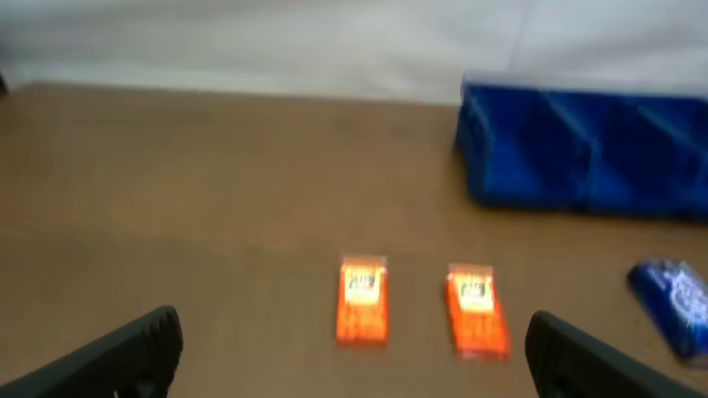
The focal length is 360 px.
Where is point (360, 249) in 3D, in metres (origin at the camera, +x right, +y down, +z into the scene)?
(0.013, 0.045, 0.330)

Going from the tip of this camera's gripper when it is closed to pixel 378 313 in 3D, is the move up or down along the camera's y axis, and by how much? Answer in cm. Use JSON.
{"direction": "down", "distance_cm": 4.9}

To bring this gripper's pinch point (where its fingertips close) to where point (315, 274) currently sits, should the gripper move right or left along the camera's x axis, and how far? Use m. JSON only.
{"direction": "left", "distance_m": 0.026}

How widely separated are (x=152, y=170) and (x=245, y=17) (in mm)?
264

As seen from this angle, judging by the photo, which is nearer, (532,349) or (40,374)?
(40,374)

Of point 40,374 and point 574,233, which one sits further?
point 574,233

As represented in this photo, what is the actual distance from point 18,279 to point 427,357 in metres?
0.330

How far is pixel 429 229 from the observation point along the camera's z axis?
35.4cm

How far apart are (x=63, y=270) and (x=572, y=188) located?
469 mm

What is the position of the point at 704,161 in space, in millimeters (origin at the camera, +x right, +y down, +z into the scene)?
(329, -35, 327)

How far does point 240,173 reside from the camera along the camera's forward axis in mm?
416

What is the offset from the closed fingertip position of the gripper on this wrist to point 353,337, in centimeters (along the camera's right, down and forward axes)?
(0.5, 6.2, 15.8)

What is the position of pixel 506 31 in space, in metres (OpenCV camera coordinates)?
(0.228, -0.240, 0.507)

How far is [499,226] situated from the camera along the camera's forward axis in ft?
1.180

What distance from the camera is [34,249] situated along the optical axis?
1.033 feet

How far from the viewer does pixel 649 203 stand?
35.0 centimetres

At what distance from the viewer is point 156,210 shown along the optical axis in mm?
360

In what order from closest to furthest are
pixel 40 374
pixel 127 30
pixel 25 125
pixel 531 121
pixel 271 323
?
pixel 40 374
pixel 271 323
pixel 531 121
pixel 25 125
pixel 127 30

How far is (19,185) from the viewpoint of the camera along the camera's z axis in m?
0.384

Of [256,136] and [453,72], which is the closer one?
[256,136]

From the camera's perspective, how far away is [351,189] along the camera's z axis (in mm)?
401

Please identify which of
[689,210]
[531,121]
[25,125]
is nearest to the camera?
[689,210]

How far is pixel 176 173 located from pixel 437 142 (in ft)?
1.092

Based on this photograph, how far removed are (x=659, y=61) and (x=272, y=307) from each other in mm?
642

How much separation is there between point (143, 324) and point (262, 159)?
0.367 meters

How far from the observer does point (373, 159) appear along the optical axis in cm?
44.8

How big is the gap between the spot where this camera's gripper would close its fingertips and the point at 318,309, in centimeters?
19.0
